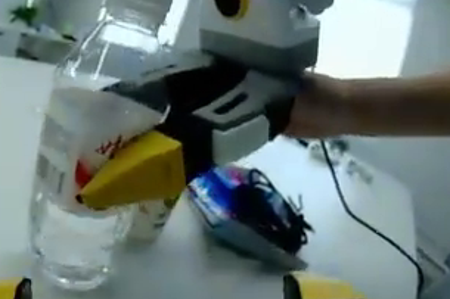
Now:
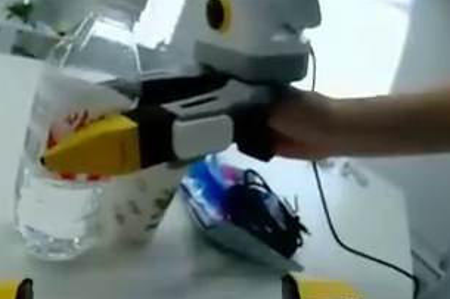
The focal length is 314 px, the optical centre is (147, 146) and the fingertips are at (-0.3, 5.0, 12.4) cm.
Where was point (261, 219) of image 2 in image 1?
[266, 217]
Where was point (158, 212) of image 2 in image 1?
[165, 212]
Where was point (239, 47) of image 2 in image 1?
[257, 36]
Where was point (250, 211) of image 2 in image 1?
[255, 210]
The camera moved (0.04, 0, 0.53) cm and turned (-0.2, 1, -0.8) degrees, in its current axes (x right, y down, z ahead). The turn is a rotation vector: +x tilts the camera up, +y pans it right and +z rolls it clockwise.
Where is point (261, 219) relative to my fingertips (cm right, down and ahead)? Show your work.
In image 1: (266, 217)
Lens distortion: too large to triangulate
Estimated depth ≈ 28.1 cm
Right of the camera ≈ 10.9 cm
Down from the camera ≈ 6.9 cm
Offset = (right, down, depth) - fingertips = (10.9, 6.9, 28.1) - (-0.3, 5.0, 12.4) = (11.2, 1.9, 15.7) cm
Between the fingers? no
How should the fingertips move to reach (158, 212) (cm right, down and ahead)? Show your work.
In image 1: (165, 212)
Lens distortion: small
With the camera's turn undone = (165, 212) rotated by (0.2, -1, 0.8) degrees = (159, 211)
Disparity in x = 159 - 158 = 1 px, too small to triangulate
Estimated depth ≈ 23.6 cm
Right of the camera = (x - centre x) × depth / focal length = (158 - 147) × 23.6 / 314 = 0.8 cm
Down from the camera = (y - centre y) × depth / focal length = (212 - 146) × 23.6 / 314 = 5.0 cm
Offset = (right, down, depth) - fingertips = (0.8, 5.0, 23.6) - (-0.3, 5.0, 12.4) = (1.1, 0.0, 11.2) cm
Between the fingers? no
